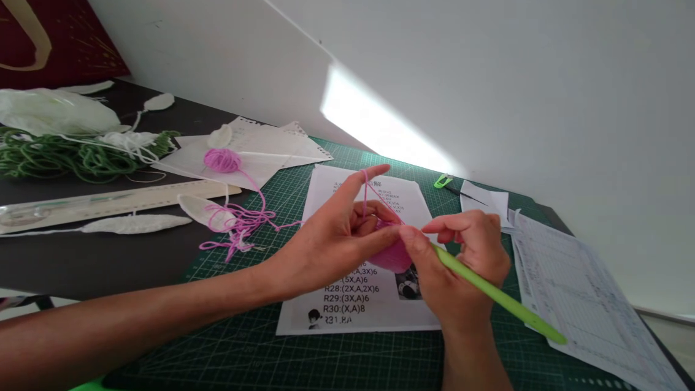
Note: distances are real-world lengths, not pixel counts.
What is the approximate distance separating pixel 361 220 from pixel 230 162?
20.7cm

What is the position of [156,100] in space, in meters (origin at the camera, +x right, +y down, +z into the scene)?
(-0.321, -0.213, 0.337)

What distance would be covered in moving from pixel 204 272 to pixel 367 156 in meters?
0.355

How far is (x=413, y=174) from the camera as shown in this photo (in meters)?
0.412

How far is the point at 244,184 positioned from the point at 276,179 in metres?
0.045

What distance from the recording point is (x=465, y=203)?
1.232ft

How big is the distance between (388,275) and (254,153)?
309 millimetres

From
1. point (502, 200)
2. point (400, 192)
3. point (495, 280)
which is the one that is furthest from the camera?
point (502, 200)

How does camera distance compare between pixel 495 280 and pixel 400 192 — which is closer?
pixel 495 280

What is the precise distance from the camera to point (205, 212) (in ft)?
0.740

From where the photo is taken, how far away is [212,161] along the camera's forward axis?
0.826 feet

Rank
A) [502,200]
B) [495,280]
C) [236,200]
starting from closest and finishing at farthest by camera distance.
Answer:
[495,280] → [236,200] → [502,200]

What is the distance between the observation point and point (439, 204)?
14.16 inches

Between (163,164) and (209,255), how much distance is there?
17.2 cm

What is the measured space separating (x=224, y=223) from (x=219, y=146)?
0.599 feet

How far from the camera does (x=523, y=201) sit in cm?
45.6

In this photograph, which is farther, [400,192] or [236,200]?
[400,192]

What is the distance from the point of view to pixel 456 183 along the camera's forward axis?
433 mm

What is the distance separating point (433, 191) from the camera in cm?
38.7

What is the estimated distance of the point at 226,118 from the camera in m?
0.361

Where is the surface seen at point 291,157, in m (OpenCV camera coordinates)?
(-0.096, -0.088, 0.339)

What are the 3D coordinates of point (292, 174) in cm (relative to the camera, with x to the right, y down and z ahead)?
(-8.8, -4.4, 31.2)
